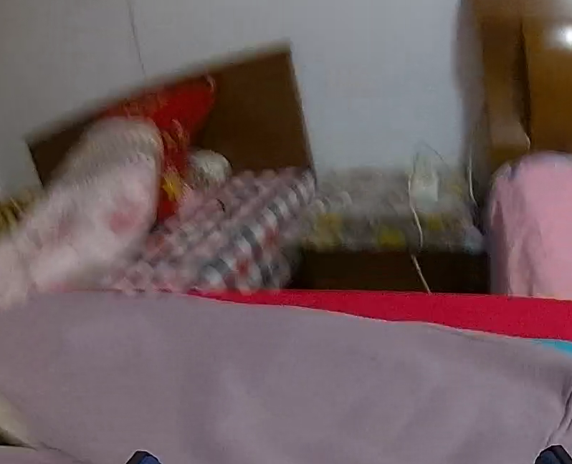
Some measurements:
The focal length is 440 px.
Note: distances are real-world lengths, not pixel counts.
<question>How far off is the spot at pixel (35,192) from the spot at pixel (183,220)? Roughly is fine. Say it as you would aloud.</question>
<answer>one hundred thirty-seven centimetres</answer>
<question>Estimate the camera's range to the spot at pixel (260,62). Roughly is fine. Say it as you would aloud.</question>
<answer>one hundred forty-seven centimetres</answer>
<question>If you stretched a string from the spot at pixel (157,243) straight to the spot at pixel (260,62), how long would it be? Roughly is fine. Say it as you would aloud.</question>
<answer>seventy-one centimetres</answer>
<question>Would the spot at pixel (35,192) be farther from the viewpoint than the spot at pixel (157,243)?</question>
<answer>yep</answer>
<question>Which is the far one, the spot at pixel (385,221) or the spot at pixel (308,74)?</question>
<answer>the spot at pixel (308,74)</answer>
<question>What's the camera depth reading for the spot at pixel (183,220)? Roughly is fine. Say it as you would aloud.</question>
<answer>one hundred thirty-seven centimetres</answer>
<question>In three-dimensional space, how far apart are the spot at pixel (294,196) and the spot at pixel (308,74)? Roughly is fine. Say it as you would aloud.</question>
<answer>forty-five centimetres</answer>
